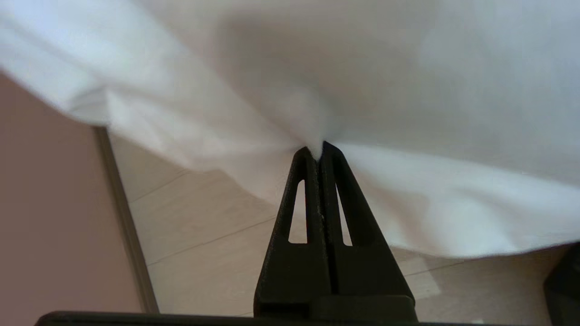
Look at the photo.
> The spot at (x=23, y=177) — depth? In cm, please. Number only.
74.3
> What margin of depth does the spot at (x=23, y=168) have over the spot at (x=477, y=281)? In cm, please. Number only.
22.9
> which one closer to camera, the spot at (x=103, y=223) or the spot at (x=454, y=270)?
spot at (x=454, y=270)
